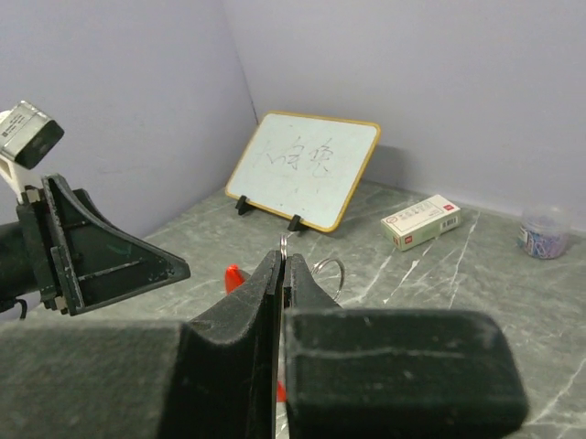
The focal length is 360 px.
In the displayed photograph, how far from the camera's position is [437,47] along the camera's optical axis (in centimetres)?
53.7

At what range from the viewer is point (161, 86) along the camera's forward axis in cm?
71.9

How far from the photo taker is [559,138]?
494mm

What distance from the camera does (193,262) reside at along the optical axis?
25.37 inches

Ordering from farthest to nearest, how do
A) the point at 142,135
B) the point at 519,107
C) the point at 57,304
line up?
the point at 142,135 > the point at 519,107 > the point at 57,304

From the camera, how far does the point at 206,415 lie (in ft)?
0.14

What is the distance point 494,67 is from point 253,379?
57.6 cm

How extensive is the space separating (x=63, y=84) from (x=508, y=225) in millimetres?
763

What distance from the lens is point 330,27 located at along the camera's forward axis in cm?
64.0

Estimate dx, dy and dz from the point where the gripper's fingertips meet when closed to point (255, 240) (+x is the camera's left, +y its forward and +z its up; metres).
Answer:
(0.079, 0.513, -0.026)

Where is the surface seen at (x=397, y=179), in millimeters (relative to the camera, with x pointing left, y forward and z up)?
(-197, 725, 75)

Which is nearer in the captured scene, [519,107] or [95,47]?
[519,107]

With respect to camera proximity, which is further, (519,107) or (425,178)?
(425,178)

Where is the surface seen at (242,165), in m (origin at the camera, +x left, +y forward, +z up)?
(0.125, 0.781, 0.110)

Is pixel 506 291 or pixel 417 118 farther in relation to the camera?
pixel 417 118

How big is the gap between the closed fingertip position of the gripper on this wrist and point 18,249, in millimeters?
222

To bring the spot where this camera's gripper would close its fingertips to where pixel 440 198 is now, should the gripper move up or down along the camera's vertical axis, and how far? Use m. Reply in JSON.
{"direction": "up", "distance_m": 0.048}

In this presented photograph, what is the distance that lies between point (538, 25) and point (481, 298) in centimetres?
34.9

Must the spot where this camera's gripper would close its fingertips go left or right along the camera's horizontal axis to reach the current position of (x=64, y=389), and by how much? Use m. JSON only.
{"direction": "left", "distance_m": 0.017}

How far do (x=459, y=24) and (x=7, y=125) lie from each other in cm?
53.7

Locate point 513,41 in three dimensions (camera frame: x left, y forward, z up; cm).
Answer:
(-28.0, 46.8, 23.1)

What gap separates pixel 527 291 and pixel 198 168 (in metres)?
0.68

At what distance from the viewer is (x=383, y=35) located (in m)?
0.58

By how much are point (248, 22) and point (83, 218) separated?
0.65 m

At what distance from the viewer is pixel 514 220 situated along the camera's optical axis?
0.57 meters

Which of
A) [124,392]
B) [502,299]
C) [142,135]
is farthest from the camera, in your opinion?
[142,135]

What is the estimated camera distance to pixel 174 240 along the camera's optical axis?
718mm
